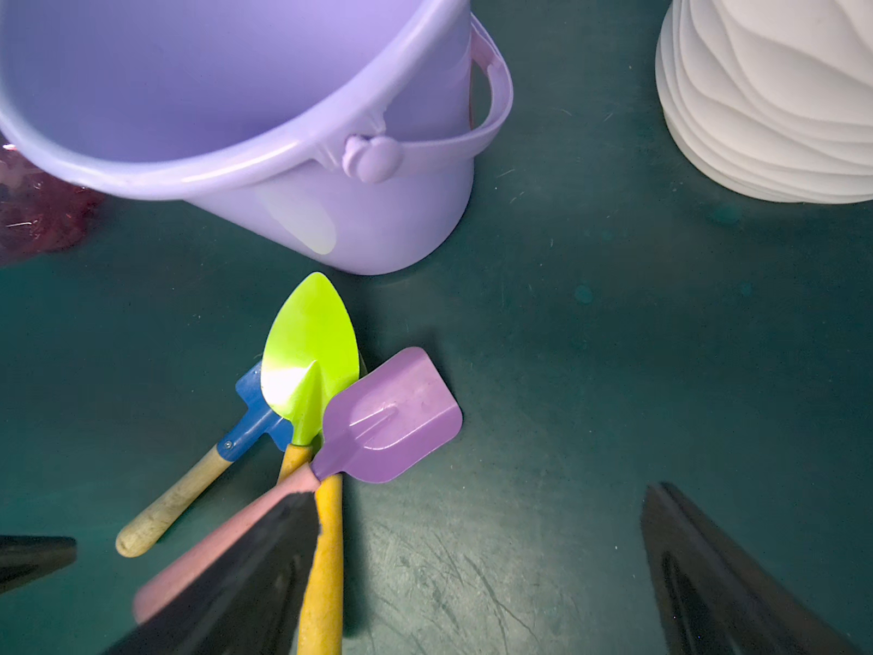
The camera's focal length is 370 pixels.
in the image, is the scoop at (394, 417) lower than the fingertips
No
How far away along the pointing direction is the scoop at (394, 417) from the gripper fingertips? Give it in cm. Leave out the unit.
13.9
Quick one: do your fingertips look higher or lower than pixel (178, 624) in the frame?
Higher
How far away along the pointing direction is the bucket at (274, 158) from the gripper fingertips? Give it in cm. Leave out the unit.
5.9
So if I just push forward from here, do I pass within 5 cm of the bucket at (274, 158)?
No
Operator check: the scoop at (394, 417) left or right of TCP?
left
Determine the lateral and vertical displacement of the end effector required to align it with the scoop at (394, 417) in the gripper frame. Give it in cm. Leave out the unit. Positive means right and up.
(-5.4, -9.2)
